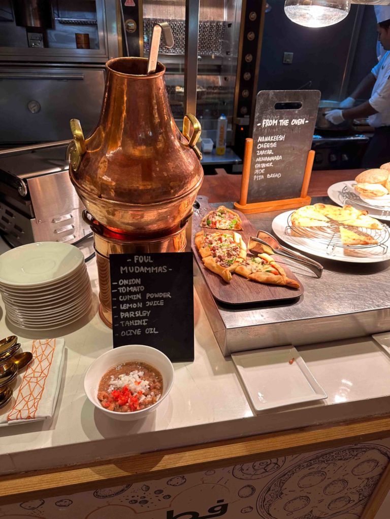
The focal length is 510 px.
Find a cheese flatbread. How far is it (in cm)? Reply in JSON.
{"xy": [332, 217], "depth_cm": 136.0}
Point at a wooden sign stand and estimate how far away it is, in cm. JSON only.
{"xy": [272, 202], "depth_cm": 148.1}
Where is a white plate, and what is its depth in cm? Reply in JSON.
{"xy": [277, 377], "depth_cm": 98.3}
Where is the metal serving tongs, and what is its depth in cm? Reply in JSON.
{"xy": [281, 251], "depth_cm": 122.1}
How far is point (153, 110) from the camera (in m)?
0.908
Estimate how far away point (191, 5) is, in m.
0.956
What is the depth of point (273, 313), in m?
1.032
